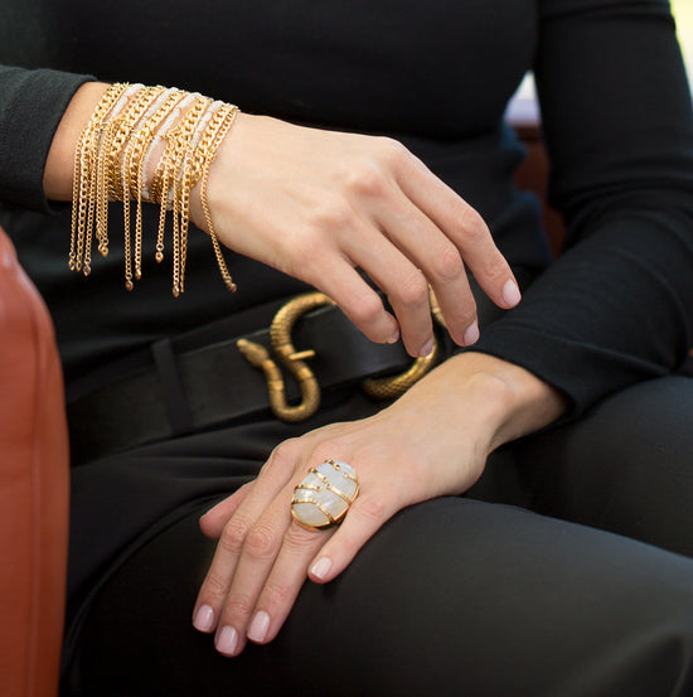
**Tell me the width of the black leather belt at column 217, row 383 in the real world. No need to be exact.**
Approximately 5 centimetres

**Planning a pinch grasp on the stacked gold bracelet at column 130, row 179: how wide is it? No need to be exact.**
Approximately 6 centimetres

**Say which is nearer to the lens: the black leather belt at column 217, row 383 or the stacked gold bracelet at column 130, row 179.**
The stacked gold bracelet

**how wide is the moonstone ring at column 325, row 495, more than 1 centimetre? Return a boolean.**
True

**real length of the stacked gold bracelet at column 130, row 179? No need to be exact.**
Approximately 9 centimetres

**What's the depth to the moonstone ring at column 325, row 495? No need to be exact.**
Approximately 52 centimetres

